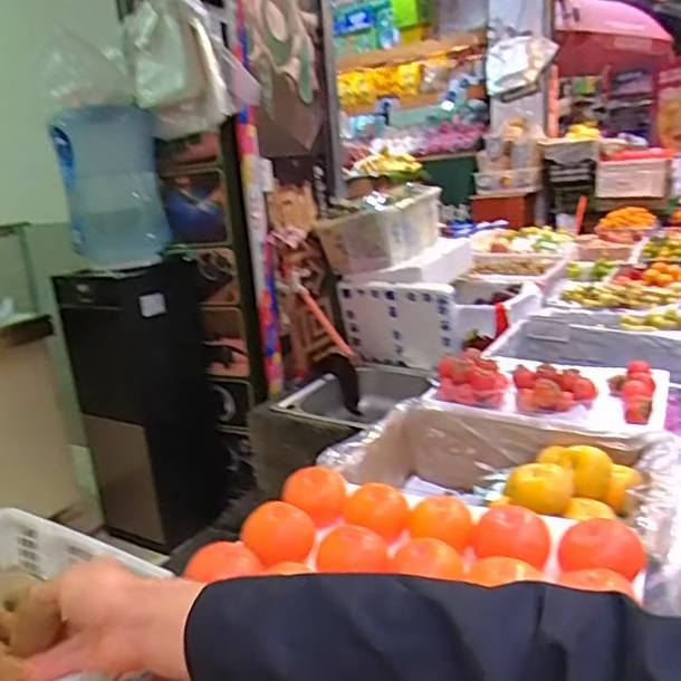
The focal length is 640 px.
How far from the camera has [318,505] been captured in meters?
0.730

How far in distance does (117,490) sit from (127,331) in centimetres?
44.3

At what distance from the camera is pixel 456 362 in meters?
1.141

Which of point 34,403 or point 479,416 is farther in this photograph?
point 34,403

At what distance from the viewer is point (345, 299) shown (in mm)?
1828

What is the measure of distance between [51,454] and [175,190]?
2.527 feet

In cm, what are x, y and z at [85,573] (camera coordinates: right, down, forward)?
(-18.4, 16.8, 46.0)

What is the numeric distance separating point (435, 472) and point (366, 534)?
20.28 inches

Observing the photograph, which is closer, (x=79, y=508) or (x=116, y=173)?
(x=116, y=173)

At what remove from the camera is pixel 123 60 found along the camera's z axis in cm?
165.5

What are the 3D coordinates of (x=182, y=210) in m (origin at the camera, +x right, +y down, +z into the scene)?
(-0.420, -0.346, 1.697)

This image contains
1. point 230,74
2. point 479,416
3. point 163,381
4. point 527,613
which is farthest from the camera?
point 163,381

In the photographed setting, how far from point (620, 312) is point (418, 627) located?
5.177 ft

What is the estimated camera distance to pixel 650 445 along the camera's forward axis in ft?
3.059

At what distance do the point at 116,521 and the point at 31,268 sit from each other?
744 mm

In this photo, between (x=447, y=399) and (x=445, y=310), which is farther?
(x=445, y=310)

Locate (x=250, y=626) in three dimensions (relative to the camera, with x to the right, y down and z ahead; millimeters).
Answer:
(-53, 168, 374)

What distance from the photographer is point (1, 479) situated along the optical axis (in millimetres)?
1659

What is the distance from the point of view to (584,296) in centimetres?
185.3

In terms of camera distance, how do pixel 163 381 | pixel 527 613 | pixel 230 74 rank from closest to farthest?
pixel 527 613, pixel 230 74, pixel 163 381

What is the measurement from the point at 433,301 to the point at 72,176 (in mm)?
973

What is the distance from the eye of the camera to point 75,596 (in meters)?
0.459

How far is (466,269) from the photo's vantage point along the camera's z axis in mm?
1896
